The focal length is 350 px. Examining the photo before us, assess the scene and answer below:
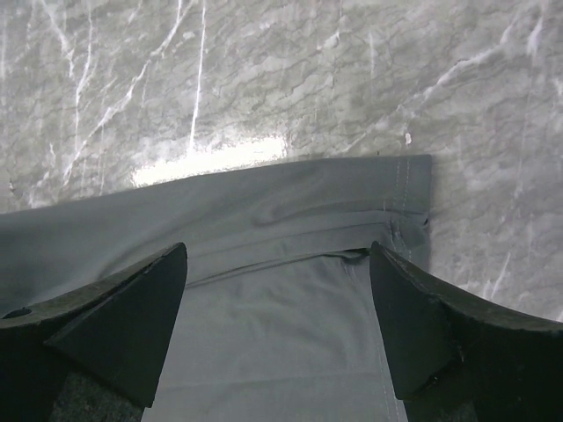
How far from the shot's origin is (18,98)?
0.963 feet

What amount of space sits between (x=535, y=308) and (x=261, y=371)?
0.657 feet

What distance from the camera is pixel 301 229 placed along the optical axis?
0.25m

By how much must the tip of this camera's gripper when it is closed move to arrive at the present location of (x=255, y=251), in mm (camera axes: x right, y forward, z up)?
(-20, 113, -14)

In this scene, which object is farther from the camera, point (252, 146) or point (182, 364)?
point (182, 364)

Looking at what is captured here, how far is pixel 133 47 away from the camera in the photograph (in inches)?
10.42

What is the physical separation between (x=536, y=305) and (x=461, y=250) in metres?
0.06

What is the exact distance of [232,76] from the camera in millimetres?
250

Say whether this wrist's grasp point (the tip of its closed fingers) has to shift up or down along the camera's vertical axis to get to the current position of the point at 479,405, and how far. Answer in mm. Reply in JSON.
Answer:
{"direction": "down", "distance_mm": 20}

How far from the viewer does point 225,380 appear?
282 millimetres

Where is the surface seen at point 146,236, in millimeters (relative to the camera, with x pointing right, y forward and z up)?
(-116, 282, -23)

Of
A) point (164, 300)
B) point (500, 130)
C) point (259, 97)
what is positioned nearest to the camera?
point (164, 300)

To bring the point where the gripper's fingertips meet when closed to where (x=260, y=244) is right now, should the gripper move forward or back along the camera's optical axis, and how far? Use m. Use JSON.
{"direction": "forward", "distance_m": 0.112}

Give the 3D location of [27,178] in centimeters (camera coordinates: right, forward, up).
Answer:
(-23.0, 30.2, 2.7)

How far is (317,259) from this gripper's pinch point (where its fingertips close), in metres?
0.11

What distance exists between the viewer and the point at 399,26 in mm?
222

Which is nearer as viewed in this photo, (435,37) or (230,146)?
(435,37)

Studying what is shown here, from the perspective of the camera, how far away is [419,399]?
9.1cm

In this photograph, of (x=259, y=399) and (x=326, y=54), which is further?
(x=259, y=399)

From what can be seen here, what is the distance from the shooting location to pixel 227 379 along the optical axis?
11.08 inches

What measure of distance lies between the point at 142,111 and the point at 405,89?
0.642 feet

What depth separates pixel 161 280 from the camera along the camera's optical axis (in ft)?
0.39

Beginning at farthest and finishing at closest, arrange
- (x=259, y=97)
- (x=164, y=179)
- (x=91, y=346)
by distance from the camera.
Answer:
(x=164, y=179), (x=259, y=97), (x=91, y=346)

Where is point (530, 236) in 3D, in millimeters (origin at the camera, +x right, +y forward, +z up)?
(155, 220, -18)

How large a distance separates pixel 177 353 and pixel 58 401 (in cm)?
23.9

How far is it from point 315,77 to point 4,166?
285mm

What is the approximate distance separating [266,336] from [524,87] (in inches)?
9.66
